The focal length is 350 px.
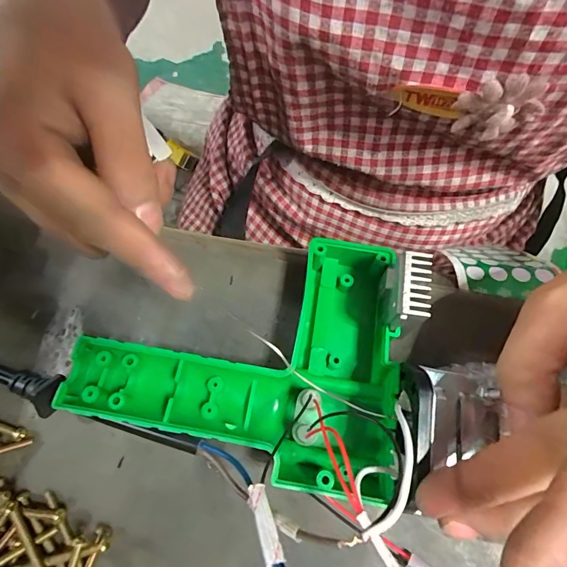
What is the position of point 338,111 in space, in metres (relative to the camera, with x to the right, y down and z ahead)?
(0.034, -0.106, 0.217)

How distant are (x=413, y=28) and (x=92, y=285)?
212mm

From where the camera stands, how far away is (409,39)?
6.20 inches

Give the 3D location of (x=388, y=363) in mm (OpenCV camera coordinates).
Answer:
(49, 37, 164)

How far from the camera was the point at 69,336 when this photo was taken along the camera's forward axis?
203mm

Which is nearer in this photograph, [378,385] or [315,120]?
[378,385]

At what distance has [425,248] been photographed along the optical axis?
29.4cm

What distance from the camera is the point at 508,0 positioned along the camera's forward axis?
0.130m

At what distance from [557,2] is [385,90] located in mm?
71

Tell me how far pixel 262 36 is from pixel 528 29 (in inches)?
4.91

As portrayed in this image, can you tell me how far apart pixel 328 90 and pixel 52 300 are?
203 mm

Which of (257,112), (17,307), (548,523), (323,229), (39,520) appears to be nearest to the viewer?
(548,523)

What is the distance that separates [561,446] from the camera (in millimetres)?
107

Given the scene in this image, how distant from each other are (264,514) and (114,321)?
0.139m

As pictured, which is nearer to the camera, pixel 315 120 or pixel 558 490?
pixel 558 490

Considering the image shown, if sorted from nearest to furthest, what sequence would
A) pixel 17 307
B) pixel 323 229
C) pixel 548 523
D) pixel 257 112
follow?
1. pixel 548 523
2. pixel 17 307
3. pixel 257 112
4. pixel 323 229

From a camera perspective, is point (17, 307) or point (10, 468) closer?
point (10, 468)

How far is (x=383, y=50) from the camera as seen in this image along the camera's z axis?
163mm

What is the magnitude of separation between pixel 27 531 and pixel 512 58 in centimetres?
29.3

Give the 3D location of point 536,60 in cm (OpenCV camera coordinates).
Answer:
(10.3, -9.0, 14.3)

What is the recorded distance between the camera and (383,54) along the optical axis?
164 millimetres

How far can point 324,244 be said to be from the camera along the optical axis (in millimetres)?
188

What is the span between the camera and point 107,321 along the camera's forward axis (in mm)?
205
